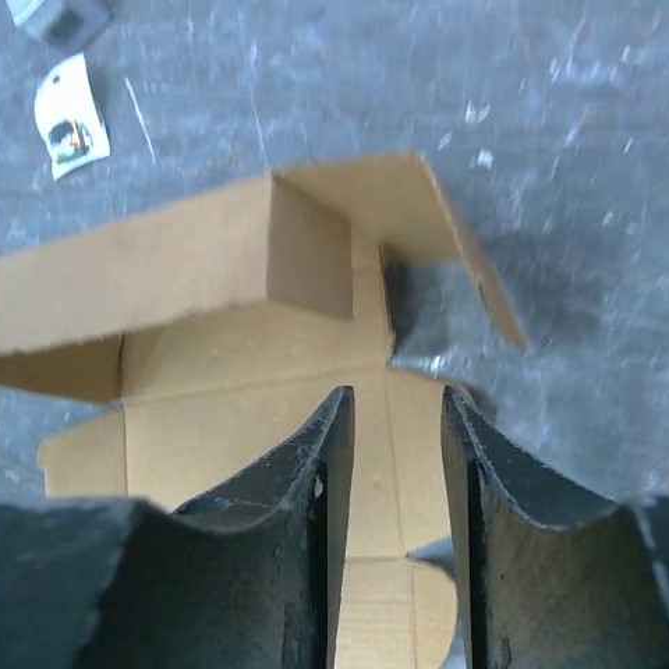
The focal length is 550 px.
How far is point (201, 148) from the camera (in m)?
0.32
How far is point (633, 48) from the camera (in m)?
0.24
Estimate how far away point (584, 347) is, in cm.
23.3
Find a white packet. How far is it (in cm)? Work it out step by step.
Pixel: (67, 117)
Endpoints: (53, 69), (82, 165)
Size in the image = sqrt((82 - 53)^2 + (165 - 69)^2) = 100 px
True size: about 6.8 cm
Distance = focal length * true size / size in the image = 550 * 6.8 / 100 = 37.4 cm
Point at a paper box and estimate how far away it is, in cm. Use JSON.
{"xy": [158, 321], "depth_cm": 19.6}
